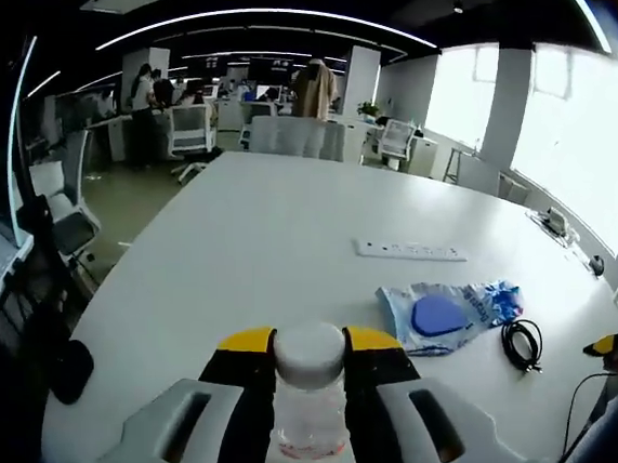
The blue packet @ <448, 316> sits 29.7 centimetres from the camera.
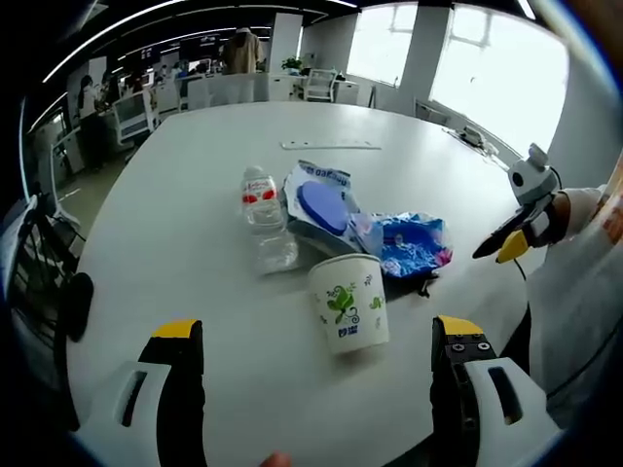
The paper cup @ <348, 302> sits 15.9 centimetres from the camera.
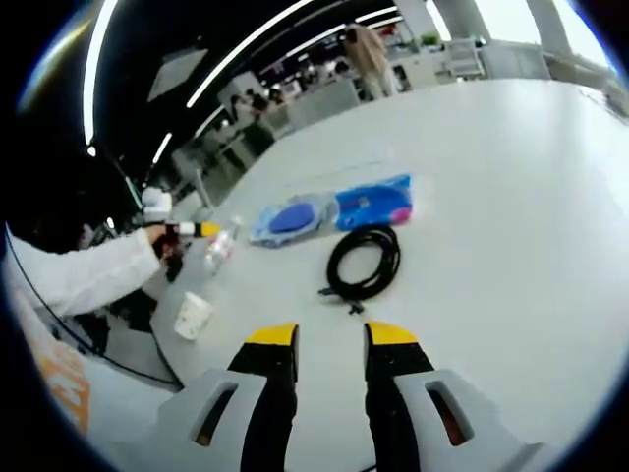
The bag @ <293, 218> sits 41.6 centimetres from the camera.
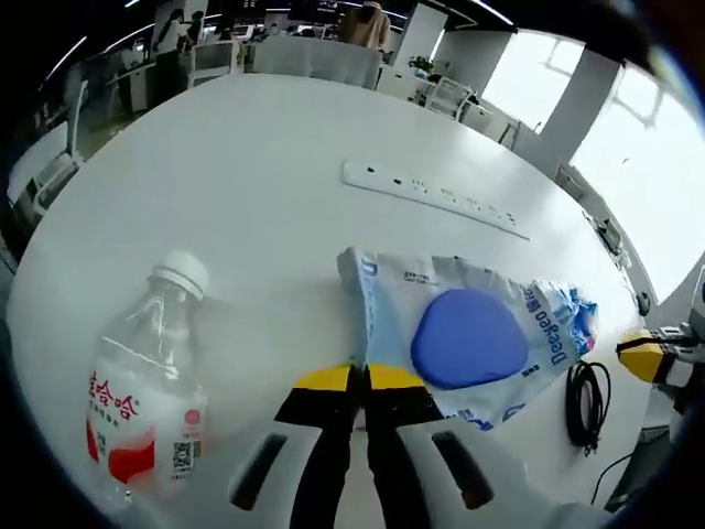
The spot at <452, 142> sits 44.7 centimetres from the camera.
